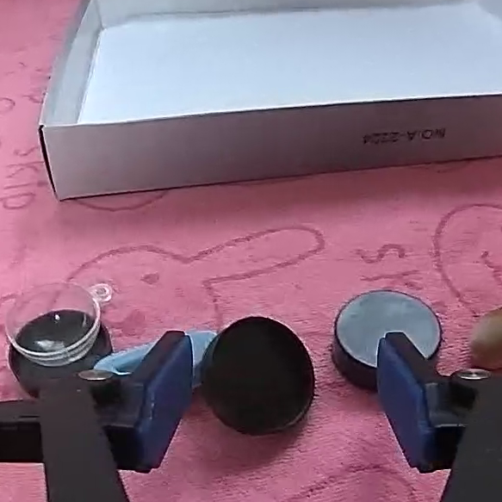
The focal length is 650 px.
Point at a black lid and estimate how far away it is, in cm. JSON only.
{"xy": [258, 376], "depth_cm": 16.9}
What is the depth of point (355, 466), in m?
0.164
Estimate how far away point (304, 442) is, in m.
0.171
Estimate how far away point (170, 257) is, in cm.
23.7
